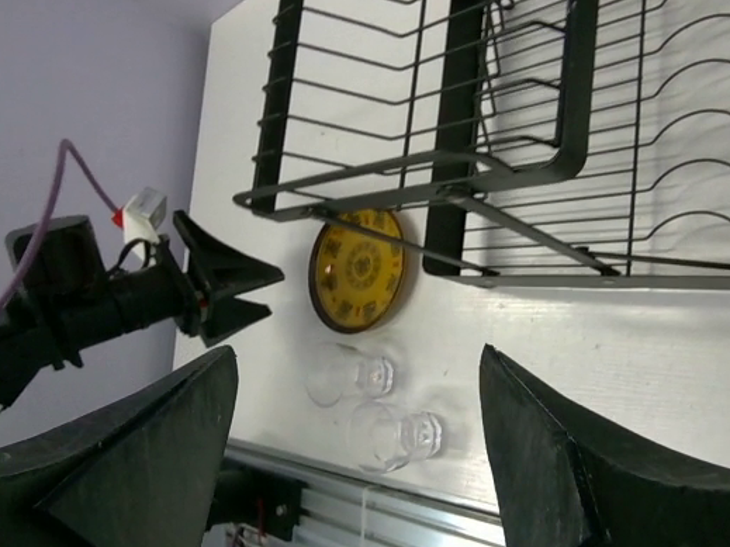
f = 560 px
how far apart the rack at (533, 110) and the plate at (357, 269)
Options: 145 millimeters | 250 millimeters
250 millimeters
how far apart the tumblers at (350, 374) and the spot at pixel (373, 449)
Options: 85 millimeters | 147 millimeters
85 millimeters
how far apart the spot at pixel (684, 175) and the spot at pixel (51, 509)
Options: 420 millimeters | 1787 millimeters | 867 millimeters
420 millimeters
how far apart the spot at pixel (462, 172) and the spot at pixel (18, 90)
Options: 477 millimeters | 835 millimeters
835 millimeters
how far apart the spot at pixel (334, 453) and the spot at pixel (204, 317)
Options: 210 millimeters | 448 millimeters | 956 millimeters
210 millimeters
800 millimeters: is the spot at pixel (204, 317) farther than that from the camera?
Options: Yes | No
No
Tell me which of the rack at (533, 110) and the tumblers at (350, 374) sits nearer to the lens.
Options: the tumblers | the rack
the rack
